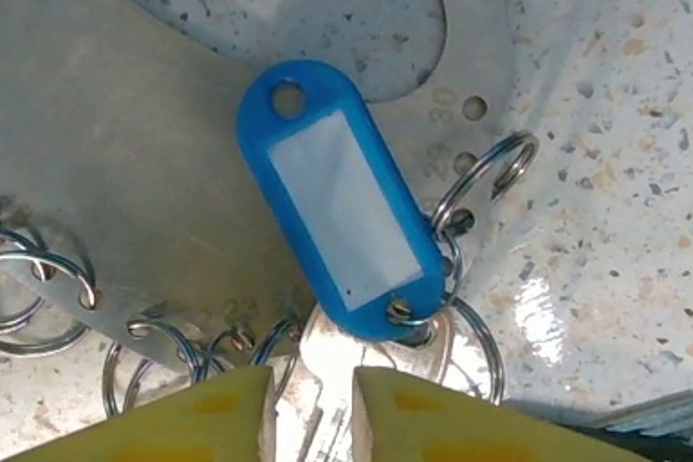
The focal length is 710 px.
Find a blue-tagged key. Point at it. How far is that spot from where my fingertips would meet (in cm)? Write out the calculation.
Where the fingertips would meet: at (314, 403), depth ≈ 9.3 cm
Blue-tagged key: at (360, 233), depth ≈ 11.5 cm
Ahead = object depth - fingertip depth = 11.5 - 9.3 = 2.2 cm
Right of the fingertips ≈ 0.8 cm
Down from the fingertips ≈ -1.9 cm
Distance = √(ahead² + right² + down²) = √(2.2² + 0.8² + (-1.9)²) = 3.0 cm
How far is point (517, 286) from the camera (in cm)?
12.6
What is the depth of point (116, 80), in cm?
12.1
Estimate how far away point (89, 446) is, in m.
0.070
